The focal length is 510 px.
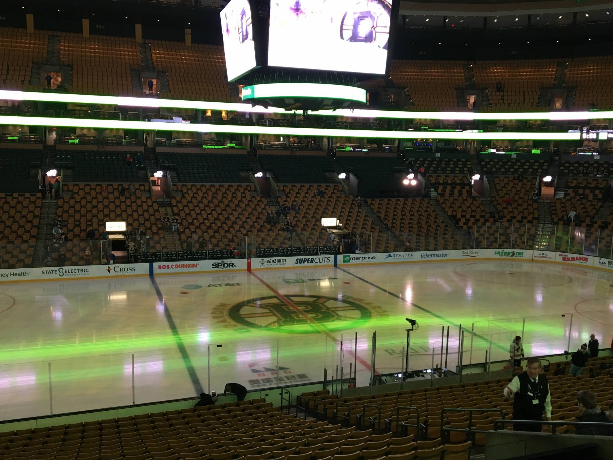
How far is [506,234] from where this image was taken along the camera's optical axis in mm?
31202

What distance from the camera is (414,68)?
143 feet

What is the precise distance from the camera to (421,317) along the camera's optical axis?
1776 centimetres

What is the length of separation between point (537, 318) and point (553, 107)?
31.7m

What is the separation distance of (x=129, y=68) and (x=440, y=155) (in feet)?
78.9

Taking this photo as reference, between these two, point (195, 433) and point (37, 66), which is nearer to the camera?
point (195, 433)

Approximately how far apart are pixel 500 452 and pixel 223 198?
87.9 ft

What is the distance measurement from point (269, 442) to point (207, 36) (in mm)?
38813

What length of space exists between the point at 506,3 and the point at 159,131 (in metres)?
26.9

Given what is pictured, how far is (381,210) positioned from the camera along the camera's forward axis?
110 ft

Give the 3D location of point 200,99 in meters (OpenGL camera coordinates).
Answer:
(-6.34, 7.80, -30.93)

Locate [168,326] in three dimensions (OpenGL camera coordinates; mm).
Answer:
(-4429, -3103, -16371)

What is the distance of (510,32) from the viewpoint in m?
40.0

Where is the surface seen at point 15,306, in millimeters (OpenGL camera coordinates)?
(-10485, -2778, -18439)

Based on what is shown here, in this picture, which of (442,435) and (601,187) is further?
(601,187)

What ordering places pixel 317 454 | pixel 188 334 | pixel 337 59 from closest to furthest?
pixel 317 454 → pixel 337 59 → pixel 188 334

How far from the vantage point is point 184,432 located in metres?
8.24

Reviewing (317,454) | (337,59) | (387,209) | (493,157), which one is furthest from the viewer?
(493,157)

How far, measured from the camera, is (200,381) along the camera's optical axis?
12232 mm

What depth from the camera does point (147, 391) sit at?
37.6 ft

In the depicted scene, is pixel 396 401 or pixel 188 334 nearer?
pixel 396 401

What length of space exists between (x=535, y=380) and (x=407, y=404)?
13.4 feet

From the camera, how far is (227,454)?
6516 millimetres
